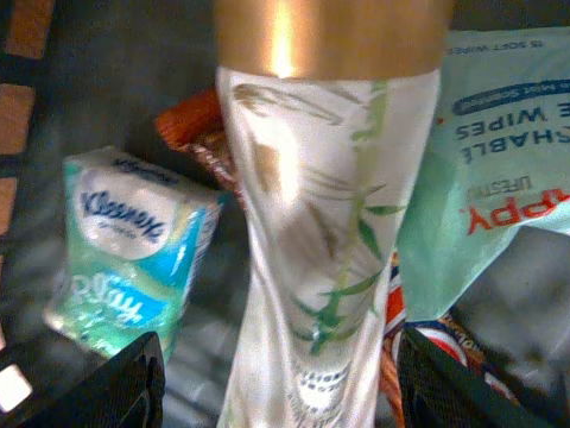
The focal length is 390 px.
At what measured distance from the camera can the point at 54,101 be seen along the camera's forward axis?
150 mm

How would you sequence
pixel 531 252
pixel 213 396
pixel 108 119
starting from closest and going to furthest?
pixel 531 252, pixel 108 119, pixel 213 396

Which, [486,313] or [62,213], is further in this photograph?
[62,213]

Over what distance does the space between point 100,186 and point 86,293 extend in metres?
0.04

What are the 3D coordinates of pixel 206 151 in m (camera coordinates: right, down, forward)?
(-0.027, -0.022, 0.133)

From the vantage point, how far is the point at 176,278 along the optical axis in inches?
5.71

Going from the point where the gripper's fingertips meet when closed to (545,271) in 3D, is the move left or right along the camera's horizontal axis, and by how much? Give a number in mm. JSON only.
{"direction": "right", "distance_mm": 95}

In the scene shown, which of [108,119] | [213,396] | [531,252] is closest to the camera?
[531,252]

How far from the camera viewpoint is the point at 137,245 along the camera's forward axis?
0.455 ft

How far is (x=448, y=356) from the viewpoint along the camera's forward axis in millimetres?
81

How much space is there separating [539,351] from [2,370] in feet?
0.73

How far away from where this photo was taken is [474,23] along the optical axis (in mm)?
124

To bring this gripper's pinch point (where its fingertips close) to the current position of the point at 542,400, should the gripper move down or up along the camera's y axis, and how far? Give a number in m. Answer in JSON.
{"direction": "down", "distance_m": 0.038}

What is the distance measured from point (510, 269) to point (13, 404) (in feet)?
0.69

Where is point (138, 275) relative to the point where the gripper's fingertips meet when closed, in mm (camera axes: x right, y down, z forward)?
(-53, -11, 46)

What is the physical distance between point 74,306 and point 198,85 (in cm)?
10.0

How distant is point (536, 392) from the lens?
0.485ft

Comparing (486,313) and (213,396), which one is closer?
(486,313)

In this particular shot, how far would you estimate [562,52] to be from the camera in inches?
4.70

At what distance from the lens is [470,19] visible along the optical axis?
12.4 cm

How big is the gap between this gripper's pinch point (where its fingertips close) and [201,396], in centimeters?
11.3

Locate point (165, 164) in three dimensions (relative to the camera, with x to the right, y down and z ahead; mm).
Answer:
(-50, -20, 160)

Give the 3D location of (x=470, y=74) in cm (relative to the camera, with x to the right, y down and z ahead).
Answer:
(6.0, -4.5, 12.5)

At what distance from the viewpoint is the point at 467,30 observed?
125 mm

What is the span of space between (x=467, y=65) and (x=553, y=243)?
6.9 cm

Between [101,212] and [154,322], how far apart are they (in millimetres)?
47

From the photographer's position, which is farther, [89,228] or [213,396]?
[213,396]
